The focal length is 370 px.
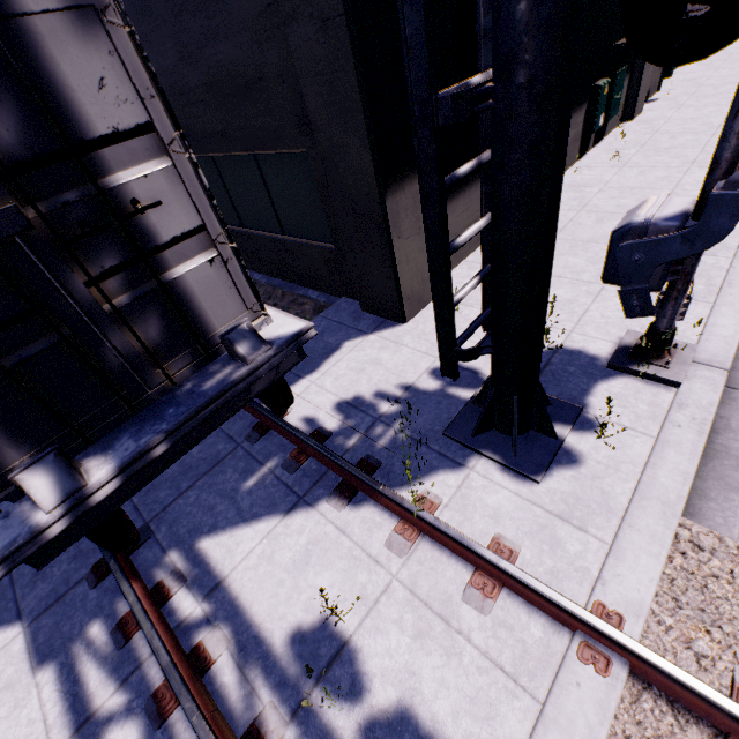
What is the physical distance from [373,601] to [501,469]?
1682 mm

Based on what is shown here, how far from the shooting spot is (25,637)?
11.2 feet

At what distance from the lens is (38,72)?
2.10 metres

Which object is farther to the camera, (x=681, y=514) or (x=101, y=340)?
(x=681, y=514)

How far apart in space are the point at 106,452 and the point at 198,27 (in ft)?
19.1

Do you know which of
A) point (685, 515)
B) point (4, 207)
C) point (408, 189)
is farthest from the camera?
point (408, 189)

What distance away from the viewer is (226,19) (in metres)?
4.69

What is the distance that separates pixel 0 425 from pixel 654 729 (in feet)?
15.1

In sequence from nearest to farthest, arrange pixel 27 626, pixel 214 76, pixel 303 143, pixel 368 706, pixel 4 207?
pixel 4 207, pixel 368 706, pixel 27 626, pixel 303 143, pixel 214 76

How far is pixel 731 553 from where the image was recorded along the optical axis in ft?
9.45

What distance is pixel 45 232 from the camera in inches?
92.3

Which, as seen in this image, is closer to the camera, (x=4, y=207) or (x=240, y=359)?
(x=4, y=207)

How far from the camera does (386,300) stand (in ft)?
18.7

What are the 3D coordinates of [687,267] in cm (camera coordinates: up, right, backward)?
(94, 293, -341)

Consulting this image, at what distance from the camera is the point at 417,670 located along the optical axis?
8.68ft

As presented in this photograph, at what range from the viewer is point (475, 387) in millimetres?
4508

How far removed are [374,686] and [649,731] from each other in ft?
5.59

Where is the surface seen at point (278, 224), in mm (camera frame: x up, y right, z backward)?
(2733, -1710, -6969)

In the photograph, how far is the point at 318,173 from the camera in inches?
209

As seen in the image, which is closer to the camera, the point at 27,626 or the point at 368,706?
the point at 368,706

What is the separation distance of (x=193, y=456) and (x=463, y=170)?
433 centimetres

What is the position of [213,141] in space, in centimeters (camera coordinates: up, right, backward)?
(405, -278, -656)

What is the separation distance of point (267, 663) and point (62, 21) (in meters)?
4.44
